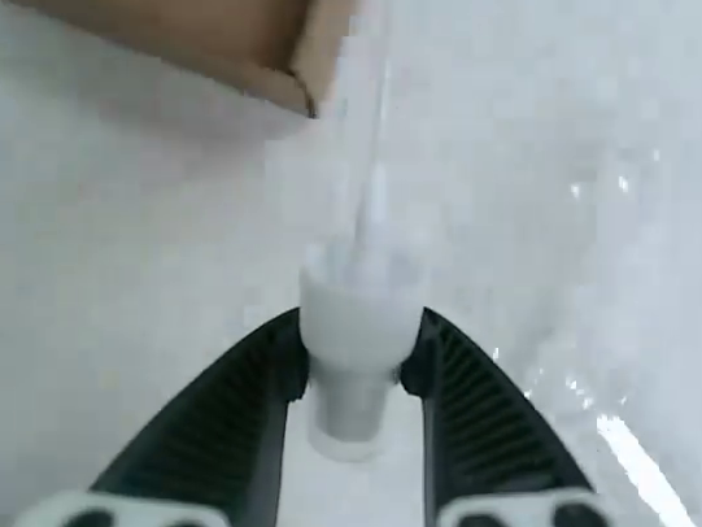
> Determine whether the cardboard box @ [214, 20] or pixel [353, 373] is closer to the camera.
pixel [353, 373]
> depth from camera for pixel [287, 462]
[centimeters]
23.7 centimeters
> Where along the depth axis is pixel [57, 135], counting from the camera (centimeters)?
25.7 centimeters
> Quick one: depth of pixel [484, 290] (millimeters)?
237 millimeters
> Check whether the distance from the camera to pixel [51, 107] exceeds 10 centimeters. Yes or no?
yes
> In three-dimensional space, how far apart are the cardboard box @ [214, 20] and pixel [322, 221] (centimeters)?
10.2 centimeters
